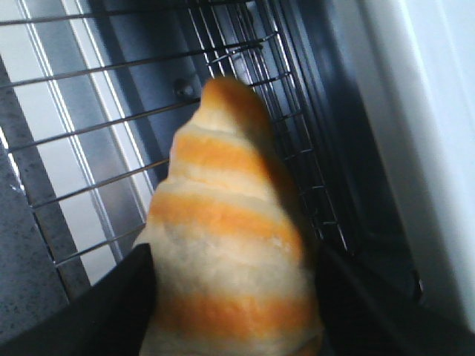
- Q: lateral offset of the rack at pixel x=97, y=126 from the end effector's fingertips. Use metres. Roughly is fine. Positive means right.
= -0.08
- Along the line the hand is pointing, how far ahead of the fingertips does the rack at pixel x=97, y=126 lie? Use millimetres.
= 97
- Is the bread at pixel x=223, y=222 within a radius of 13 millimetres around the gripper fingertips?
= no
